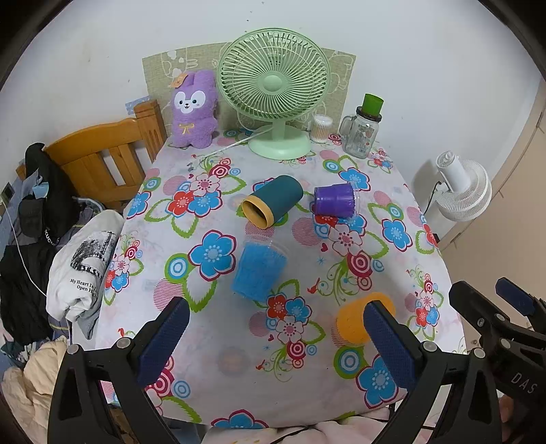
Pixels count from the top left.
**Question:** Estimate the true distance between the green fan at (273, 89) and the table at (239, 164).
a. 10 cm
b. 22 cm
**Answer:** b

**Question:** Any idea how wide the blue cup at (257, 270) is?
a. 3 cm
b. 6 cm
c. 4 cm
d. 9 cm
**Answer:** b

